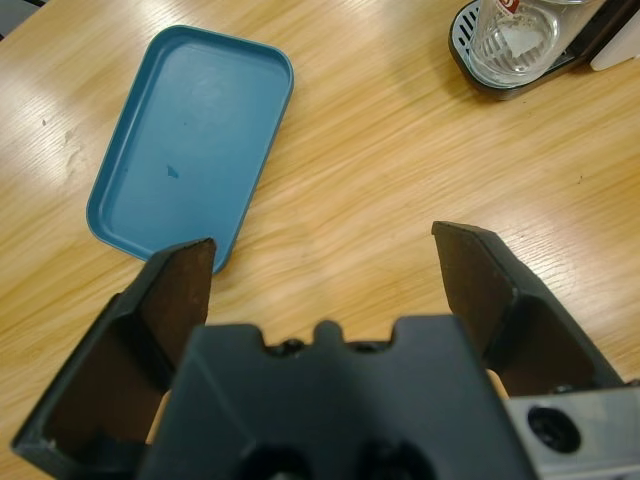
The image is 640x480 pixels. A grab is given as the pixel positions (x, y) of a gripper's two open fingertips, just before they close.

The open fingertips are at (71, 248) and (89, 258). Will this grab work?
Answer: No

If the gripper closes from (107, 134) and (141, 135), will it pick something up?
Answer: Yes

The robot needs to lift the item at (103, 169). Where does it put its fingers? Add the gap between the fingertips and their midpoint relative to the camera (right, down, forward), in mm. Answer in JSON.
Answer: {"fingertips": [[117, 105], [149, 116]], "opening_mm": 45, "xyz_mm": [-208, -160, 317]}

